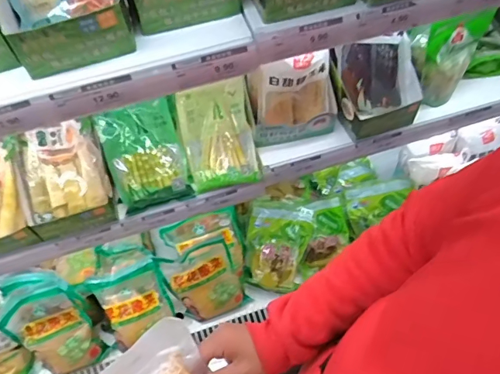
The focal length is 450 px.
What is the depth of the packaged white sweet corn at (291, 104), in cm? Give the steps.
Endpoints: (250, 104), (333, 90)
Actual size: about 14.6 cm
Apparent size = sqrt((333 - 250)^2 + (104 - 90)^2) = 84 px
Depth = focal length * actual size / apparent size = 450 * 14.6 / 84 = 78.2 cm
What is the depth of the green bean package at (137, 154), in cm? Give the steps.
Endpoints: (130, 104), (161, 203)
Actual size: about 19.1 cm
Apparent size = sqrt((161 - 130)^2 + (203 - 104)^2) = 104 px
Depth = focal length * actual size / apparent size = 450 * 19.1 / 104 = 82.6 cm
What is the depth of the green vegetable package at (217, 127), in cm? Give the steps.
Endpoints: (205, 84), (227, 186)
Actual size: about 19.9 cm
Apparent size = sqrt((227 - 205)^2 + (186 - 84)^2) = 104 px
Depth = focal length * actual size / apparent size = 450 * 19.9 / 104 = 86.1 cm
